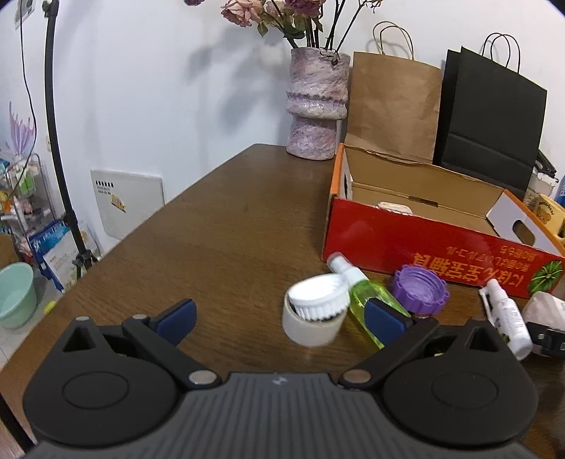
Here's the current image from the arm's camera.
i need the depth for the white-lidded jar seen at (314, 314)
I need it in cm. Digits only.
15.7

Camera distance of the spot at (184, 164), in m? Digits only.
0.765

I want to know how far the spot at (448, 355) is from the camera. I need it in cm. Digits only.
6.1

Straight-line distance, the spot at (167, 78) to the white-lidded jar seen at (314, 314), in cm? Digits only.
78.4

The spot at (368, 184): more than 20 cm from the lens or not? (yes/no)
yes

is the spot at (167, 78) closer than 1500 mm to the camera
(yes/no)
yes

